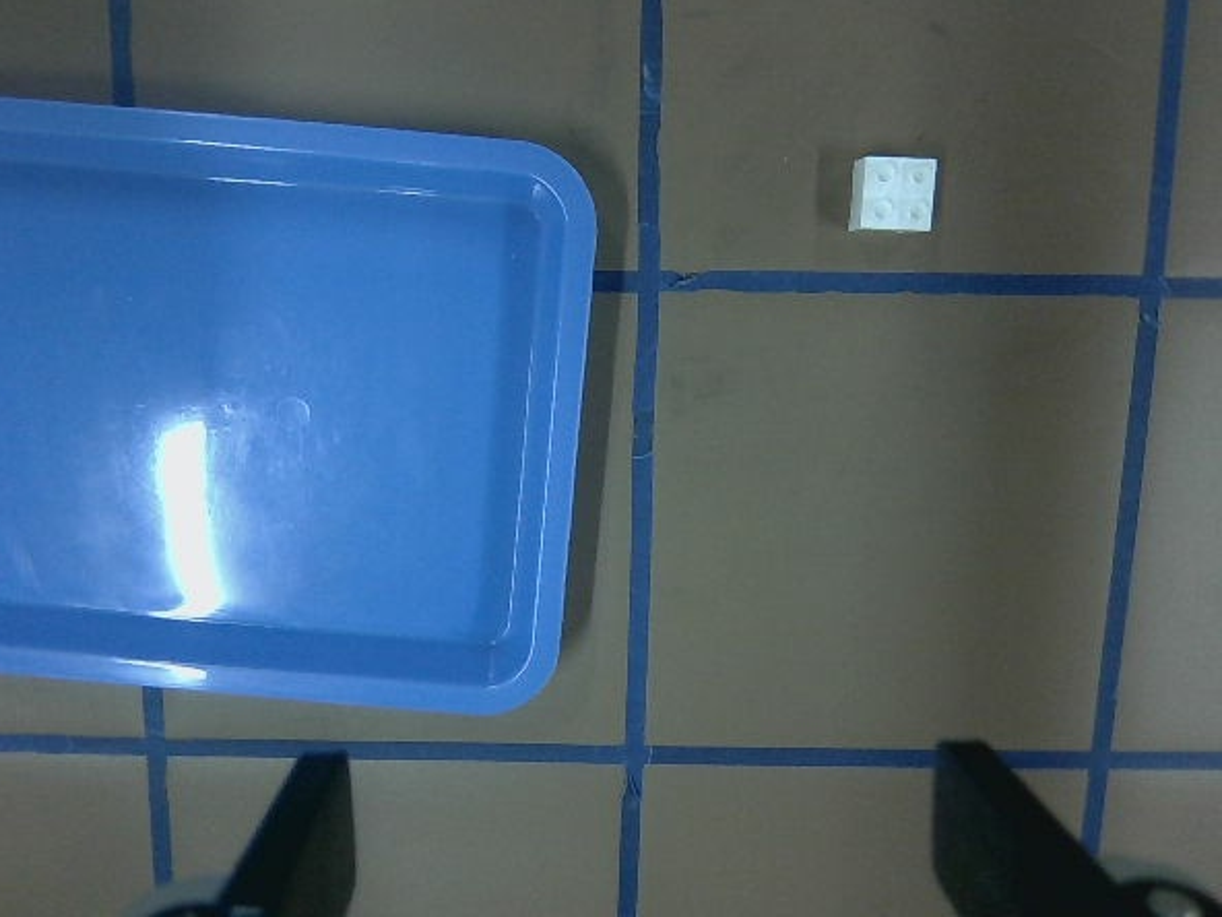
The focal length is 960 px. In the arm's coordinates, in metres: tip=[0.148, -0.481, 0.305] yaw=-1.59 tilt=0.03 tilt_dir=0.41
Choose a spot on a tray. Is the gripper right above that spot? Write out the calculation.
Tray: at (242, 385)
Where the gripper would land: (599, 483)
Offset right in the picture ≈ -0.172 m
Offset up in the picture ≈ 0.053 m
Picture right, in the arm's axes = (cos(yaw), sin(yaw)) = (cos(-1.59), sin(-1.59)) = (-0.019, -1.000)
Picture up, in the arm's axes = (-sin(yaw), cos(yaw)) = (1.000, -0.019)
Move = offset right · picture right + offset up · picture up = -0.172 · (-0.019, -1.000) + 0.053 · (1.000, -0.019) = (0.056, 0.171) m
Target = tip + move = (0.148, -0.481) + (0.056, 0.171) = (0.204, -0.310) m
Length of the move = √(0.056² + 0.171²) = 0.180 m
Lined up (within 0.02 m)? 0.180 ≥ 0.02, so no
